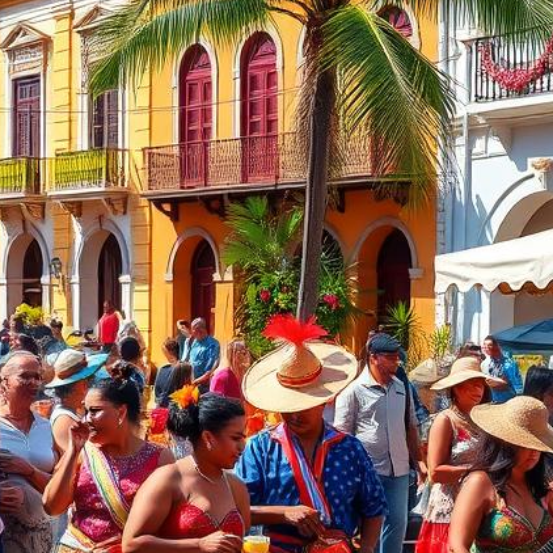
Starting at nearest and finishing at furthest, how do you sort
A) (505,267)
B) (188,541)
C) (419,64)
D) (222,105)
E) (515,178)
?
(188,541)
(505,267)
(419,64)
(515,178)
(222,105)

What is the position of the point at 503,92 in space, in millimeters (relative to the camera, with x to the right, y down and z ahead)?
(3136, -2539, 20511)

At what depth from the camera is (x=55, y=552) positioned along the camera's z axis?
22.1 ft

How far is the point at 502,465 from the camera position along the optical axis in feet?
18.4

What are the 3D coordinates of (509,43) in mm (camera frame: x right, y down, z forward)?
(3146, -3147, 20131)

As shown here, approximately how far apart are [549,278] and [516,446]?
16.3 feet

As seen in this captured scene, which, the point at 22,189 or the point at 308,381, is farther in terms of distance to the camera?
the point at 22,189

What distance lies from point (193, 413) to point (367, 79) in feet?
27.2

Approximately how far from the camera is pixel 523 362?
15210 mm

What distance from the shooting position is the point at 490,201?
21.1m

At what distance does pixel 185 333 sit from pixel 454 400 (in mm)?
12509

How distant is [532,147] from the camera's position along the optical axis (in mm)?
20506

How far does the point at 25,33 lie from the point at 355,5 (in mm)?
18477

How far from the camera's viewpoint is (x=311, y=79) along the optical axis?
14324 millimetres

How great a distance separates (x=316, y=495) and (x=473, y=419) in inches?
32.6

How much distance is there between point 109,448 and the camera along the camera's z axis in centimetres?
604

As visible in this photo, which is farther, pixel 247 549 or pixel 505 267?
pixel 505 267

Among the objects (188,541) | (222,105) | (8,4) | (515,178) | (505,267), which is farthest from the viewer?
(8,4)

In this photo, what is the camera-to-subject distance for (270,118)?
1004 inches

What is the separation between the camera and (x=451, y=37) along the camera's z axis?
21670mm

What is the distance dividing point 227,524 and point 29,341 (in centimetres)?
812

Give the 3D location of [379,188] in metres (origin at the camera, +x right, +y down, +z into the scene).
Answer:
(1.55, -1.34, 22.39)

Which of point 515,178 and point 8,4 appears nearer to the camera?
point 515,178
